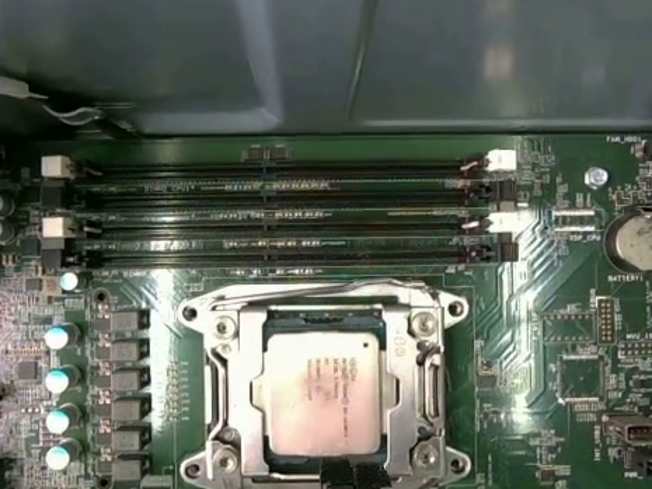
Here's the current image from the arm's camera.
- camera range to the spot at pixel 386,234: 0.197 m
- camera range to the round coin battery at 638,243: 0.195 m
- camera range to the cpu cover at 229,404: 0.188 m
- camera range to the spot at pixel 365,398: 0.188 m
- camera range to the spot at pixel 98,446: 0.192 m
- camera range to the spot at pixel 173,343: 0.195 m
